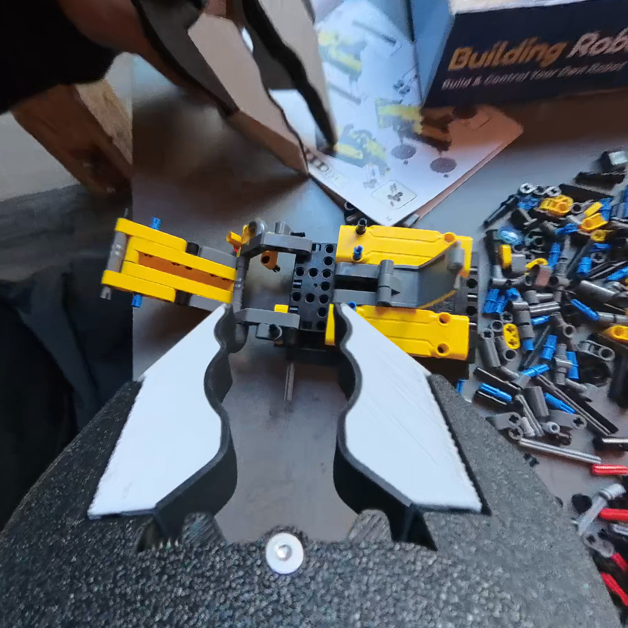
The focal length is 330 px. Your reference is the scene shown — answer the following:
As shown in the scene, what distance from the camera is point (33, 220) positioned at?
3.522 feet

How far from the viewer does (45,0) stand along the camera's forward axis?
203 millimetres

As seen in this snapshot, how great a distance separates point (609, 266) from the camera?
216 millimetres

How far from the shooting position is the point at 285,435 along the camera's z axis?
0.196m

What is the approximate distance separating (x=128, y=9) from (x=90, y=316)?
243 millimetres

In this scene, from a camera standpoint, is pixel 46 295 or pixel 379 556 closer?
pixel 379 556

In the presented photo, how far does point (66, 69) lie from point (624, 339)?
40.4 cm

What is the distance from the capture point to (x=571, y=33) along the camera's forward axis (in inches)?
8.42

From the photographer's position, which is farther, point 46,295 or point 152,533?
point 46,295

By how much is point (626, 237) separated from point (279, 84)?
24.0 cm

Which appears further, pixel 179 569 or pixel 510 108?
pixel 510 108

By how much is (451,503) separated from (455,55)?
25.1cm

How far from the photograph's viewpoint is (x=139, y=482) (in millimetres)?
60

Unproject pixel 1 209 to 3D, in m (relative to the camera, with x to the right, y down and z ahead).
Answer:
(-1.093, -0.354, 1.093)

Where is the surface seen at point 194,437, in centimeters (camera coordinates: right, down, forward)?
(-2.8, 2.9, 7.1)

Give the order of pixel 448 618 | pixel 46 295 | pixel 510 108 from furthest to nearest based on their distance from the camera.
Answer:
pixel 46 295
pixel 510 108
pixel 448 618

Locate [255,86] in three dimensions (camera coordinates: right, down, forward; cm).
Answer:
(-3.6, -13.1, 20.4)

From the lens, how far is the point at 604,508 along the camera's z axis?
6.91 inches

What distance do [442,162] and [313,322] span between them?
0.493 feet

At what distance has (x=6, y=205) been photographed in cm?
109.7

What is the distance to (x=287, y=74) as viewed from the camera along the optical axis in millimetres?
229

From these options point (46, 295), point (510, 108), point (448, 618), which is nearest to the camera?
point (448, 618)

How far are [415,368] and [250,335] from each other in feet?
0.452
